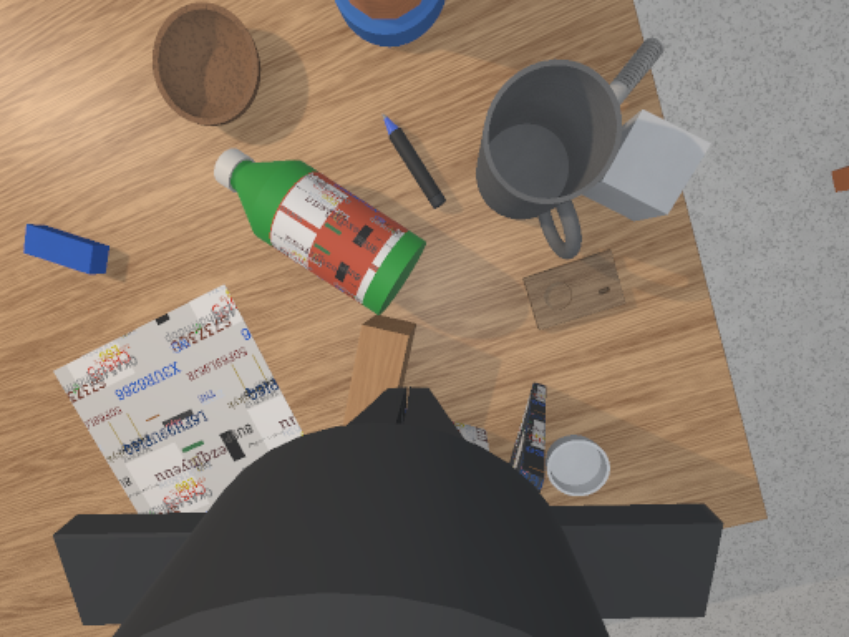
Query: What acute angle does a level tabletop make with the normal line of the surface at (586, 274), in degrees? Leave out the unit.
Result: 90
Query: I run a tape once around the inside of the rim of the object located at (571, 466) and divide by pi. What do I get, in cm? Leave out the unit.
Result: 4.8
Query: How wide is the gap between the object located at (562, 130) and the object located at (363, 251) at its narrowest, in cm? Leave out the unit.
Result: 5.7
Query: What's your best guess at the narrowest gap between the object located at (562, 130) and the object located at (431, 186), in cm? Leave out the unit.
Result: 2.8
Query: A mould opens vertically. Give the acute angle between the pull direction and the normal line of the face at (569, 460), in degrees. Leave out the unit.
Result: 0
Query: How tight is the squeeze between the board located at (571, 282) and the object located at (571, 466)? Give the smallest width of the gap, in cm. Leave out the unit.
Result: 10.1
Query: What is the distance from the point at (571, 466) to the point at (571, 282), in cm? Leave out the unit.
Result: 16.7
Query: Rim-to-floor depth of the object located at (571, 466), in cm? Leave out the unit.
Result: 1.1
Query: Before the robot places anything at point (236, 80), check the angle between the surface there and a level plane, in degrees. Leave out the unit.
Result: 1
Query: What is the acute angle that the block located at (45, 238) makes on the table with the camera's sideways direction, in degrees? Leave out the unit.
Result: 17
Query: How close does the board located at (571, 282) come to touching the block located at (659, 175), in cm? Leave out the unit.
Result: 2.9
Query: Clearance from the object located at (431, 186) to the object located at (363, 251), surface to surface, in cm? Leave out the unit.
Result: 3.1
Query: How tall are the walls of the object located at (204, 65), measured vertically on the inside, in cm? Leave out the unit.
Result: 2.0
